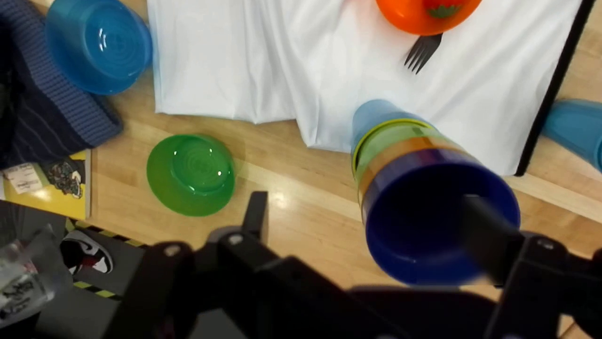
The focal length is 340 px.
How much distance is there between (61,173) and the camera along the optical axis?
509mm

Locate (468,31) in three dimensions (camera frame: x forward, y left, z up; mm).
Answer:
(404, -196, 162)

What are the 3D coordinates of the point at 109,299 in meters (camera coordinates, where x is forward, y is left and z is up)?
(1.965, 1.091, -0.740)

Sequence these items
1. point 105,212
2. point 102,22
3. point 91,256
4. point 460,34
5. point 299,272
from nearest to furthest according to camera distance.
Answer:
point 299,272 → point 460,34 → point 102,22 → point 105,212 → point 91,256

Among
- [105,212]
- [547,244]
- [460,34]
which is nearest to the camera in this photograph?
[547,244]

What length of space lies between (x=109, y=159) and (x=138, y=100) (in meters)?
0.106

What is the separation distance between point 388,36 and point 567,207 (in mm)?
348

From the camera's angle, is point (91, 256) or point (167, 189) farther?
point (91, 256)

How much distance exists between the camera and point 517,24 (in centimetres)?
39.6

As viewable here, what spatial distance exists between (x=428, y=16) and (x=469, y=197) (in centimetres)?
30.6

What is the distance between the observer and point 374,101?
439 millimetres

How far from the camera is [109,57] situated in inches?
17.72

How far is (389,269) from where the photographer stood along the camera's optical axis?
0.712 feet

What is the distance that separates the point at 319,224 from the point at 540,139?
12.47 inches

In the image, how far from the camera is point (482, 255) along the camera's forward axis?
0.139 m

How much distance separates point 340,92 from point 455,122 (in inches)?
6.01

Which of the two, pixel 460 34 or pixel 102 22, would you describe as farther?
pixel 102 22

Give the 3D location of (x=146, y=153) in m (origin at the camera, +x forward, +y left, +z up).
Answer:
(0.499, 0.224, 0.023)

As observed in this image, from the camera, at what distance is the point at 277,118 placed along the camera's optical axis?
0.439m

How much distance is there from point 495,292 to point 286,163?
0.392 meters

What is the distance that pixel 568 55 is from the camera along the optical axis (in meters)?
0.398

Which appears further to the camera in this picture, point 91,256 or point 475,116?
point 91,256

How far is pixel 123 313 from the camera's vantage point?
81 mm
